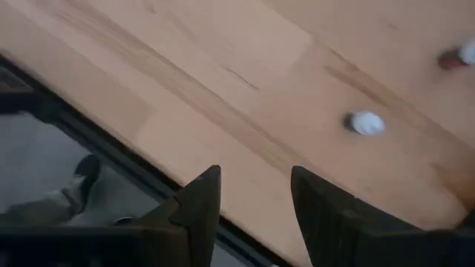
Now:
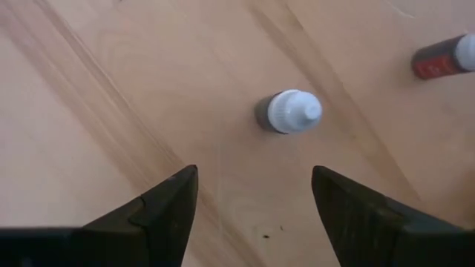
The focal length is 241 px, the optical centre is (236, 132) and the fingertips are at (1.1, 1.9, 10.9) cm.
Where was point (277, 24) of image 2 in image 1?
[343, 72]
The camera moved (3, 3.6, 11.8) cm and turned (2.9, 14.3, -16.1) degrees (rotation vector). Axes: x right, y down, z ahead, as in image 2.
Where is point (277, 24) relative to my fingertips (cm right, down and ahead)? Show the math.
Same point in image 1: (343, 72)
Lens distortion: small
With the camera's turn undone = (343, 72) rotated by (-2.9, -14.3, 16.1) degrees = (286, 110)
Disparity in y = 110 - 24 = 86 px
Pixels from centre = 110 - 132 = -22 px
Depth = (focal length · move down - pixels from centre · move ahead) / disparity = (241 · 3.6 - (-22) · 11.8) / 86 = (867.6 - (-259.6)) / 86 = 1127.2 / 86 = 13.1 cm
Right of the camera = (x - centre x) · depth / focal length = (277 - 236) · 13.1 / 241 = 2.2 cm
Down from the camera = (y - centre y) · depth / focal length = (24 - 132) · 13.1 / 241 = -5.9 cm
From the fingertips = (right, down, depth) - fingertips = (2.2, -5.9, 13.1) - (1.1, 1.9, 10.9) = (1.1, -7.8, 2.2) cm
Between the fingers? no
